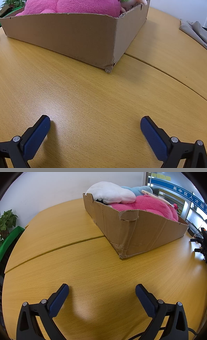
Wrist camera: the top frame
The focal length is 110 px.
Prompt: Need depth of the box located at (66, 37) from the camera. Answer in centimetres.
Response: 13.9 cm

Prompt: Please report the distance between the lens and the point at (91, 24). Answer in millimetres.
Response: 107 mm

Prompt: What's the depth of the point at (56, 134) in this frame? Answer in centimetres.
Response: 9.7 cm

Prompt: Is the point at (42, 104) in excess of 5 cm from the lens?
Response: yes

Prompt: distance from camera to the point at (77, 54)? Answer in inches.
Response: 6.2 in

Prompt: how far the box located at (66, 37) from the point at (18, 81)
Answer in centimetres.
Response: 10.7 cm

